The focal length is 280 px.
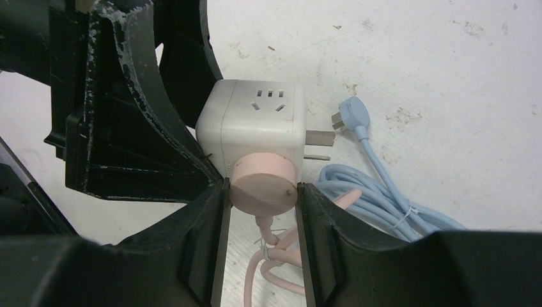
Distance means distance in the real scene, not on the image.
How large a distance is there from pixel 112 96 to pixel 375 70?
307 millimetres

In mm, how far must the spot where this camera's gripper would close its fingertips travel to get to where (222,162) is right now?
26

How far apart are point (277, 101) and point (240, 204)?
60 millimetres

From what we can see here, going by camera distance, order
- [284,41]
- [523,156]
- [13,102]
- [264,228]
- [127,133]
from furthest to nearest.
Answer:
[13,102] → [284,41] → [523,156] → [264,228] → [127,133]

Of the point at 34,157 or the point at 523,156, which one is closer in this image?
the point at 523,156

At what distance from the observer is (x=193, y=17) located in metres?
0.16

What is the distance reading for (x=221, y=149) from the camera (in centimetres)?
14.6

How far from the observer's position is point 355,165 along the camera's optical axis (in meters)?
0.30

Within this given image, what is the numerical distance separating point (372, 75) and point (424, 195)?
0.15m

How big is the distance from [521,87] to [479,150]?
0.291ft

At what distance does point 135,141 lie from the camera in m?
0.13

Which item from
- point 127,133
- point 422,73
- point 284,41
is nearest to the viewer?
point 127,133

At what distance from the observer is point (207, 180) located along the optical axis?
150 mm

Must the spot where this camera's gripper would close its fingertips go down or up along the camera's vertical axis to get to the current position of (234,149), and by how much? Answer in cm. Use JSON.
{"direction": "up", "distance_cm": 2.0}

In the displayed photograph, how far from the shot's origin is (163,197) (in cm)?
15.6

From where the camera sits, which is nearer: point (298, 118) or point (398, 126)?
point (298, 118)

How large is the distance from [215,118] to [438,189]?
24.8 cm

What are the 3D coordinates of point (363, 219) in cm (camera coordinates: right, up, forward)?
(9.6, -6.8, 28.2)

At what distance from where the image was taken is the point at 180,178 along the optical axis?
5.89 inches

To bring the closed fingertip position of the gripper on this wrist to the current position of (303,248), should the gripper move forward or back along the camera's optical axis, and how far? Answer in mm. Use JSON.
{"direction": "back", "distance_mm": 22}

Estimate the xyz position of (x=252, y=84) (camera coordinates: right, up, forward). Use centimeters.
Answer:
(-1.0, 4.1, 16.8)

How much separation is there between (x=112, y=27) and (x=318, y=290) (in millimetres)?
117

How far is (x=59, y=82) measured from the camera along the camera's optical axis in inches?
4.61

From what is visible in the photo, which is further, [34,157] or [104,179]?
[34,157]

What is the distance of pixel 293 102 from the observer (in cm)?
15.5

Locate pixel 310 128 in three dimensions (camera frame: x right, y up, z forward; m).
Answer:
(0.049, 0.029, 0.330)

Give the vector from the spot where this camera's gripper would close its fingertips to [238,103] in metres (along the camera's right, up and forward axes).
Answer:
(-0.014, 0.045, 0.005)
